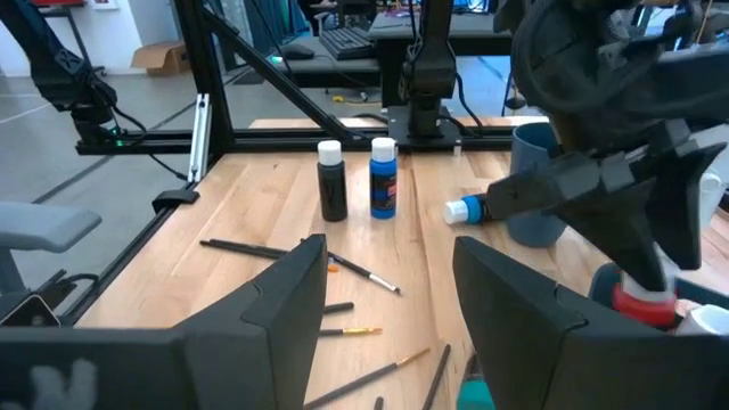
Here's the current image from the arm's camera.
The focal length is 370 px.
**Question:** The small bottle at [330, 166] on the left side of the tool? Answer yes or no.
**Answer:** yes

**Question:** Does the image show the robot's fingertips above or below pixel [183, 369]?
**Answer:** above

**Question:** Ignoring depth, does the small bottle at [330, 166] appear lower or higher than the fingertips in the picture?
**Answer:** higher

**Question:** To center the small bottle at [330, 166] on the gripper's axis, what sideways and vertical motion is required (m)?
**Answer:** left: 0.047 meters, then down: 0.052 meters

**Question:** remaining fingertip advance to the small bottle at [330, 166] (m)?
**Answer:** 0.325 meters

